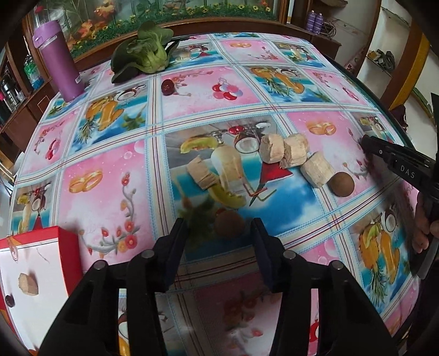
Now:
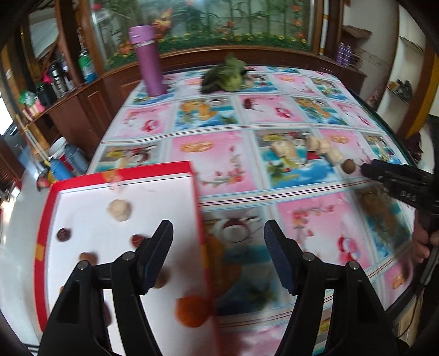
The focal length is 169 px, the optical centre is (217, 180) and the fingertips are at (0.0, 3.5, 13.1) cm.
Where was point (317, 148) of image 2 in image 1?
[283, 158]
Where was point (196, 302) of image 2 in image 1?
out of view
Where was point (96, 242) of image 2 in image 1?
out of view
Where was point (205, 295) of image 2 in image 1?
out of view
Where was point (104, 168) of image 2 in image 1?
[16, 221]
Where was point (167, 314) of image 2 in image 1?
out of view
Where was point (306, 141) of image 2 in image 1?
[262, 144]
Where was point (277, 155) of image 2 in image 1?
[201, 183]
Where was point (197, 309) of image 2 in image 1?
out of view
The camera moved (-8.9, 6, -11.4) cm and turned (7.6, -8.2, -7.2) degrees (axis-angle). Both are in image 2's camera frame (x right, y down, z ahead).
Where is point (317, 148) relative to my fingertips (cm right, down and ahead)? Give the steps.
In image 1: (283, 158)
Lens distortion: too large to triangulate
Depth ≈ 24.5 cm
Right of the camera ≈ 16.8 cm
Down from the camera ≈ -5.4 cm
From the fingertips = (right, down, depth) - fingertips = (16.8, -5.4, 24.5) - (0.0, 3.5, 13.1) = (16.8, -8.9, 11.4) cm
Is that point where the fingertips would close? no
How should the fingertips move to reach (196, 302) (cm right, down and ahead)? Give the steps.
In image 1: out of view, so can't triangulate
Depth ≈ 12.0 cm
Right of the camera ≈ -1.9 cm
Down from the camera ≈ 10.8 cm
From the fingertips = (right, down, depth) - fingertips = (-1.9, 10.8, 12.0) - (0.0, 3.5, 13.1) = (-1.9, 7.3, -1.1) cm
Is that point where the fingertips would close? no
